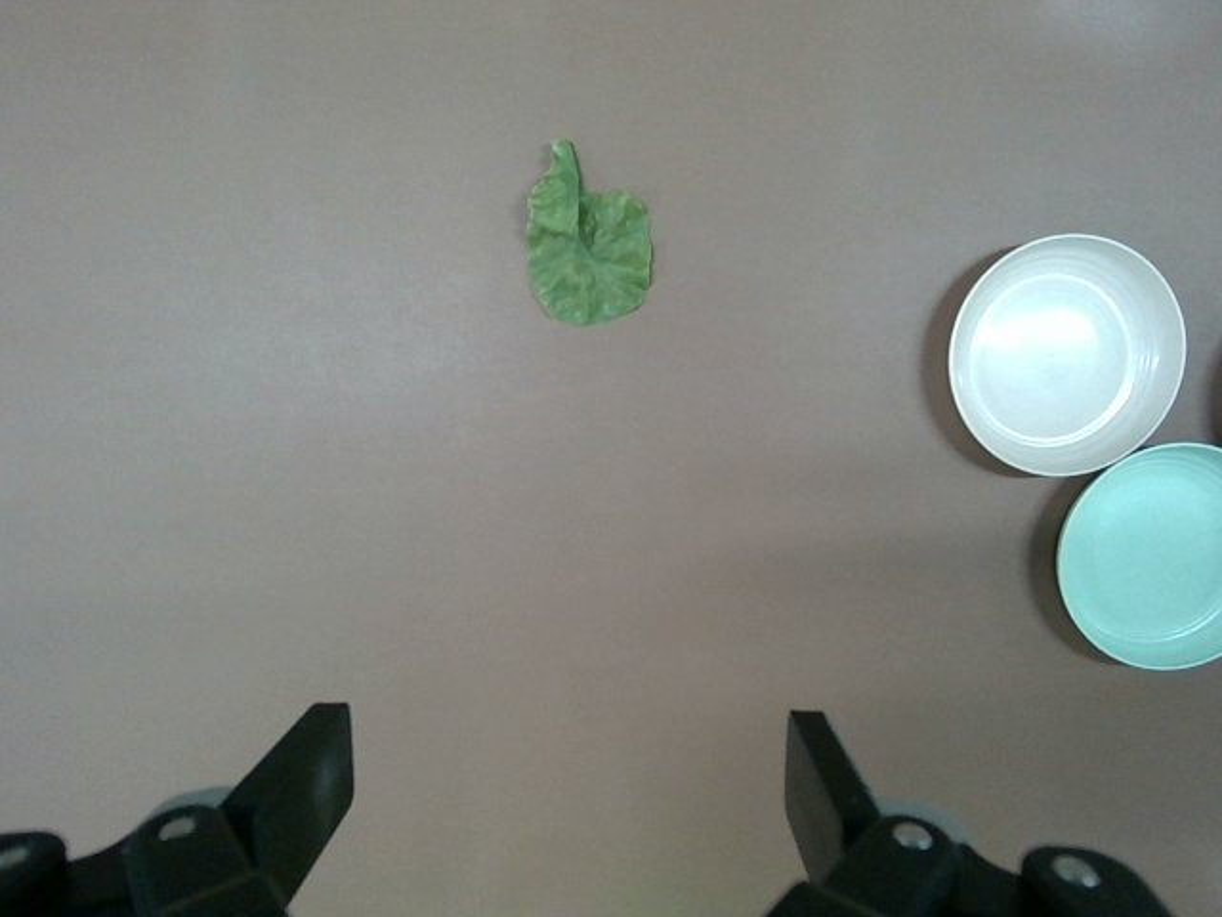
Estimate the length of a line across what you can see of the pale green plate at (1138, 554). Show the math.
Actual size ~ 18.7 cm
Opposite edges: (1139, 451), (1139, 665)
Size in pixels = 665 - 451 = 214 px
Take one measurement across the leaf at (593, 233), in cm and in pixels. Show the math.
Actual size ~ 9.9 cm
Opposite edges: (527, 233), (648, 233)
Size in pixels = 648 - 527 = 121 px
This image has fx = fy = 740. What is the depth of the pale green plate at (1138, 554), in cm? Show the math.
Depth = focal length * actual size / size in pixels = 740 * 18.7 / 214 = 64.7 cm
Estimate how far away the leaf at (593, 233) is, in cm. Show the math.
Depth = focal length * actual size / size in pixels = 740 * 9.9 / 121 = 60.5 cm
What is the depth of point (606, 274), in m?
0.62
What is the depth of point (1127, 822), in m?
0.68
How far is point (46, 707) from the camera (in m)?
0.66
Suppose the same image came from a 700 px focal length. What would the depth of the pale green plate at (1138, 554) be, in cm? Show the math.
Depth = focal length * actual size / size in pixels = 700 * 18.7 / 214 = 61.2 cm
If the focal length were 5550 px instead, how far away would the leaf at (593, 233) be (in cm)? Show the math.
Depth = focal length * actual size / size in pixels = 5550 * 9.9 / 121 = 454.1 cm
